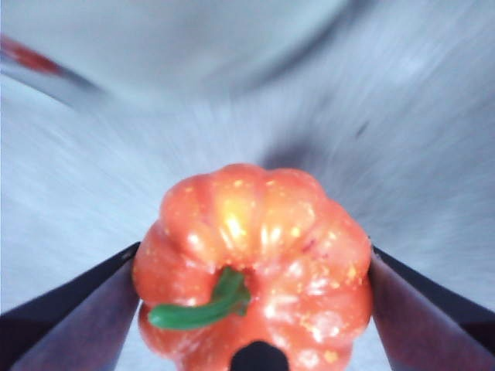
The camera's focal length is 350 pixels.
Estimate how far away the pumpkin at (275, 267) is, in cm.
10.7
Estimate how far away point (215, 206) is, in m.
0.100
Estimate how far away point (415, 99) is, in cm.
18.6
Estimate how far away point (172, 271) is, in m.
0.097
